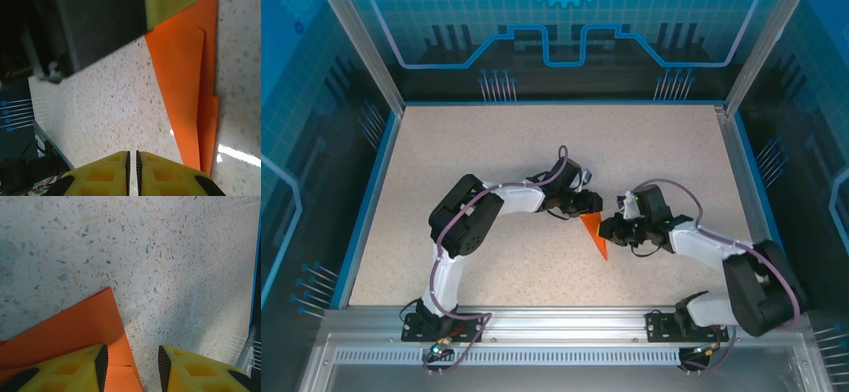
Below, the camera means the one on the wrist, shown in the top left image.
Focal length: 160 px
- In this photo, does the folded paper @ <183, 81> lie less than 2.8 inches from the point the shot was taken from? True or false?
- false
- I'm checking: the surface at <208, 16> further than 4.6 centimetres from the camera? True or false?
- true
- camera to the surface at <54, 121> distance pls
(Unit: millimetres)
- Roughly 424 millimetres.
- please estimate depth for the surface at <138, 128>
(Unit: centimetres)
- 16.9 centimetres from the camera.
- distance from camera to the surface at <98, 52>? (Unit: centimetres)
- 6.5 centimetres or so.
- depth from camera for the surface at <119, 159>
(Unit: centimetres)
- The camera is 7.7 centimetres from the surface at <119, 159>.
